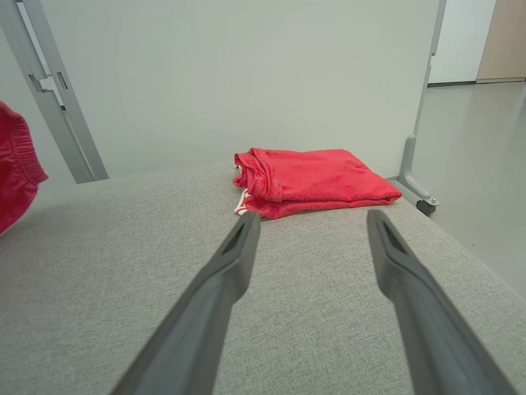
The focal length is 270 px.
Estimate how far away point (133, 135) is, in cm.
66.3
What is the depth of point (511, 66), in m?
3.48
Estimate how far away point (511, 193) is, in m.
1.14
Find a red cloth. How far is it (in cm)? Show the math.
Pixel: (294, 181)
Endpoints: (234, 182), (391, 184)
Apparent size = √((391 − 234)² + (184 − 182)²) = 157 px
Physical size ≈ 21.9 cm
Distance from the camera = focal length × physical size ÷ apparent size = 270 × 21.9 ÷ 157 = 37.7 cm
